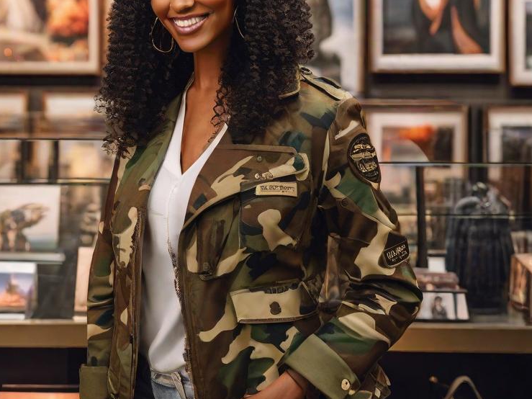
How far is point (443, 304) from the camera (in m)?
1.92
